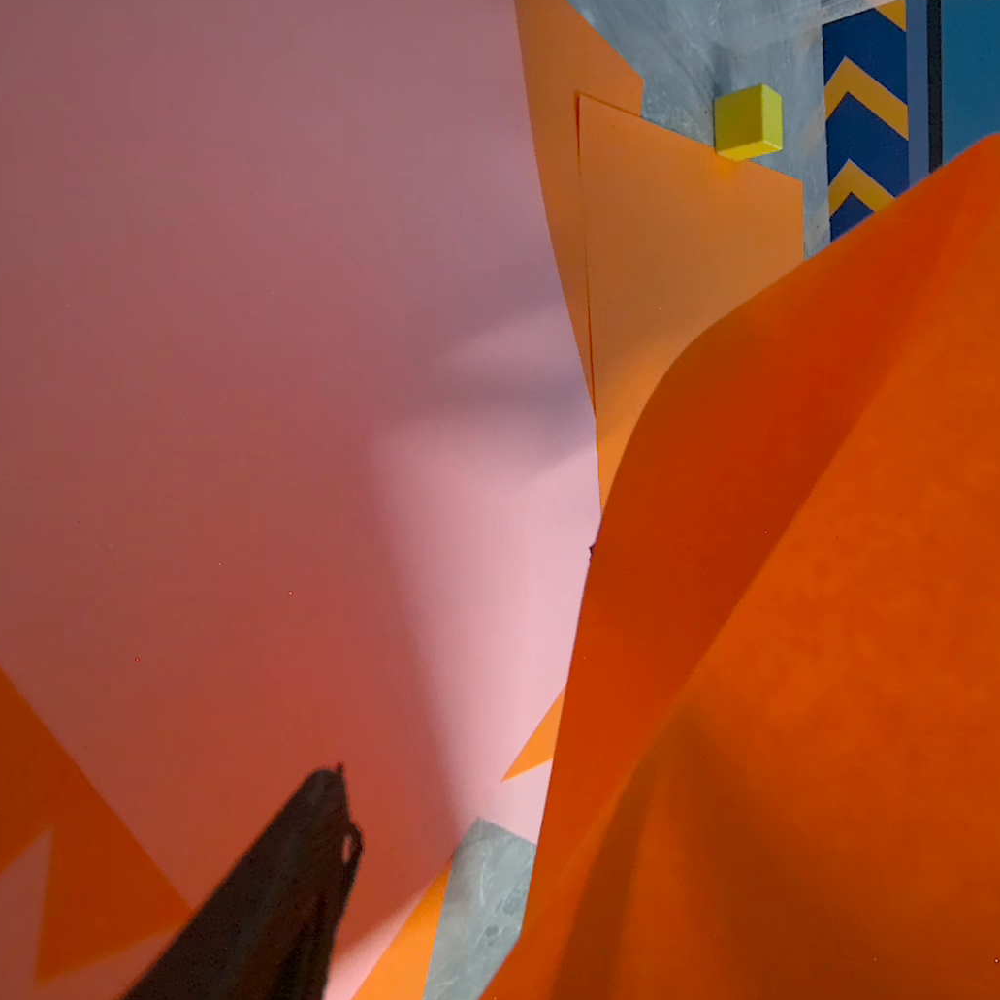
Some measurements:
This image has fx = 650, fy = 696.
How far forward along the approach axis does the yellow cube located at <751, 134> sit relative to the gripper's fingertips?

34.1cm

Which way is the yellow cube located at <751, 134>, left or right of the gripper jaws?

right

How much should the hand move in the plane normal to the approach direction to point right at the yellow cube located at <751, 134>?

12.1cm right and 6.3cm up

